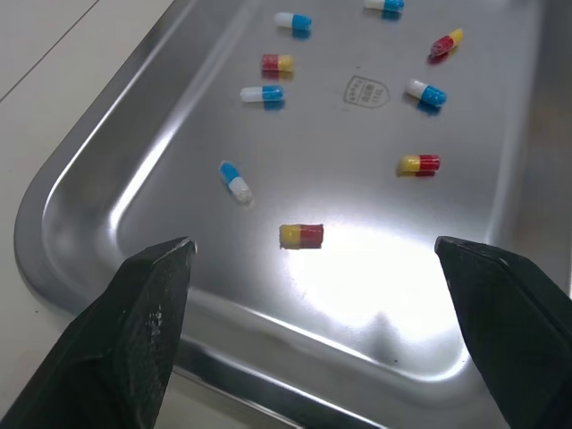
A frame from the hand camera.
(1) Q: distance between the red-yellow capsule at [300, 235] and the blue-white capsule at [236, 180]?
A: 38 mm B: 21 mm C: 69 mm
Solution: A: 38 mm
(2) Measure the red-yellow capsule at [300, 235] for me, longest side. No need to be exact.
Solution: 19 mm
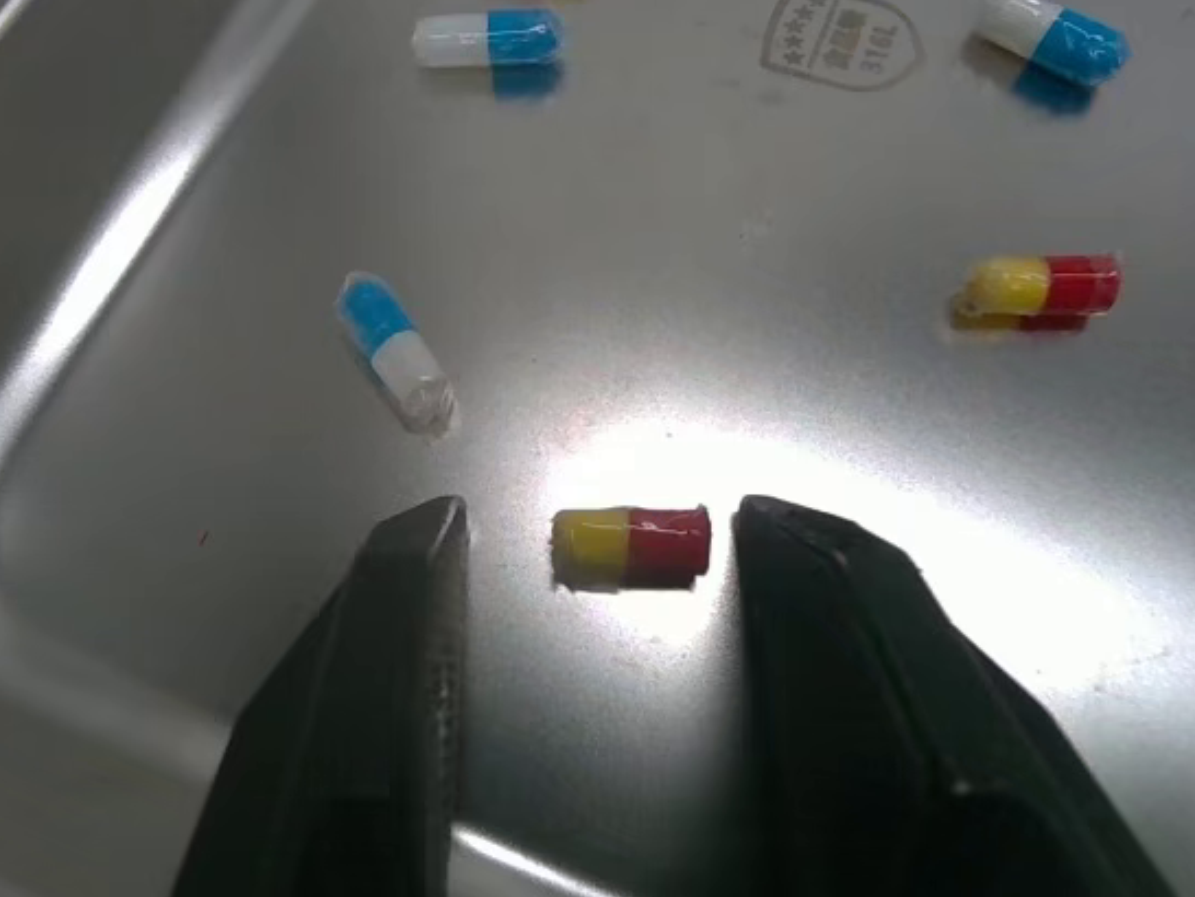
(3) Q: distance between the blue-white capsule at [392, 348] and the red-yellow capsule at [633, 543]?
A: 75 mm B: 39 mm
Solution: B: 39 mm
